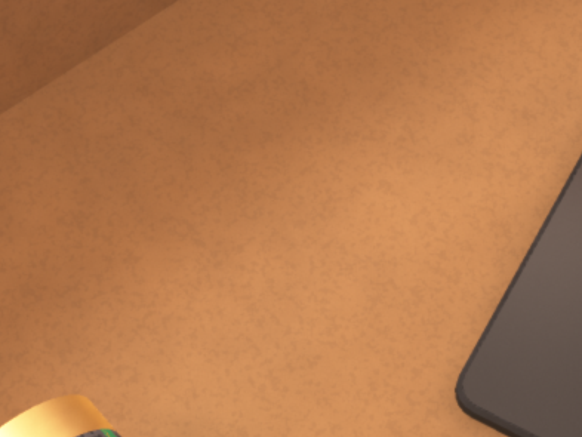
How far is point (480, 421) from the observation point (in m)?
0.506

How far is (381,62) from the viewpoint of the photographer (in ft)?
1.920

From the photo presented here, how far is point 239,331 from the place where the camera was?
524mm

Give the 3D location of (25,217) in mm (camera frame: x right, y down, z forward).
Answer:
(-97, -1, 546)

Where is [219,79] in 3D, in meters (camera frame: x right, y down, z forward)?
(-0.028, -0.054, 0.580)

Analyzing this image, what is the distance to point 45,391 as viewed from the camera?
0.511 meters

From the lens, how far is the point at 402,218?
0.549 metres

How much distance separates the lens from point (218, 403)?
1.674 ft

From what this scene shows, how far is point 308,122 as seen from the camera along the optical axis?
1.871ft

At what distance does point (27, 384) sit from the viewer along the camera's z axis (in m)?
0.513

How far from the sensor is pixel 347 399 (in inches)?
20.16

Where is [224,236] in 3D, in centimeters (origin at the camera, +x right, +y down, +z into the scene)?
(-2.4, 0.6, 54.4)
